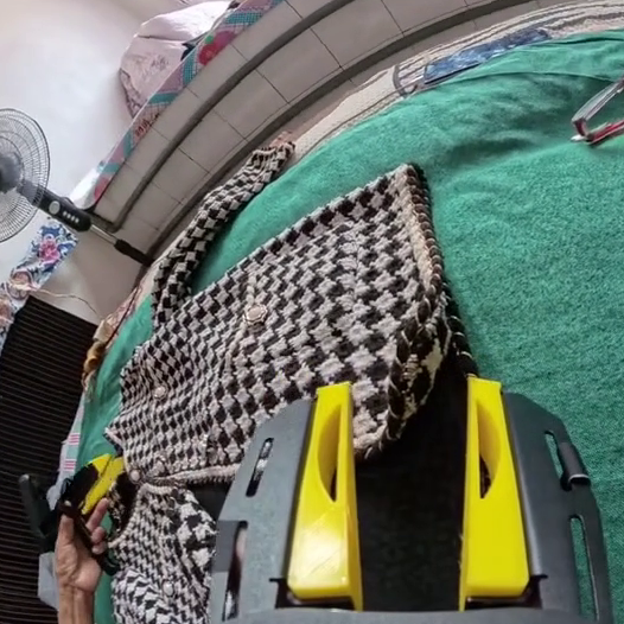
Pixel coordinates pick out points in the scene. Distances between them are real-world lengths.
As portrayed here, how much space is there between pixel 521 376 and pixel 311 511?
13.1 cm

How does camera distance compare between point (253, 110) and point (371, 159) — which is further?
point (253, 110)

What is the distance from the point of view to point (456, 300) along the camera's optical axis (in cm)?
19.4

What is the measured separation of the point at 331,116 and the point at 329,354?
490 millimetres

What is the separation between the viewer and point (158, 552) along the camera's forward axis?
0.31 metres

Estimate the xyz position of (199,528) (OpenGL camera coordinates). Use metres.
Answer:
(-0.102, -0.162, -0.232)

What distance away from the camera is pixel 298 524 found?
0.220 ft

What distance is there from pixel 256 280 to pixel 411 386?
0.24 meters

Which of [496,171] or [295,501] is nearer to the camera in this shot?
[295,501]

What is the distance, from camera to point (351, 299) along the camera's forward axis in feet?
0.78

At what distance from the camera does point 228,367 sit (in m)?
0.29

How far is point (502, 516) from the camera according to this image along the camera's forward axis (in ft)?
0.18

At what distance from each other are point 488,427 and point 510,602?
5.0 cm

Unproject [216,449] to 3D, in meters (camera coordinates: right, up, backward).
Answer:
(-0.088, -0.112, -0.277)

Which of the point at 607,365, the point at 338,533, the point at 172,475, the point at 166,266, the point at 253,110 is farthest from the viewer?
the point at 253,110

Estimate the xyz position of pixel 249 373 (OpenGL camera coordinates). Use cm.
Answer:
(-5.1, -4.6, -26.8)

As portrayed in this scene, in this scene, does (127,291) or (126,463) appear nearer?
(126,463)

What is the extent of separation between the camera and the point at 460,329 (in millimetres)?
177

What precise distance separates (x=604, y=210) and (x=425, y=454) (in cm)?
18.7

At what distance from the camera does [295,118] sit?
1180 millimetres

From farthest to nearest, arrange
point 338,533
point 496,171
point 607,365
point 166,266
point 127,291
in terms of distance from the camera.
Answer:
1. point 127,291
2. point 166,266
3. point 496,171
4. point 607,365
5. point 338,533

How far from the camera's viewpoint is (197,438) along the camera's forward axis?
0.32 m

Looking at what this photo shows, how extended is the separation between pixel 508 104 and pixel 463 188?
11.5 centimetres
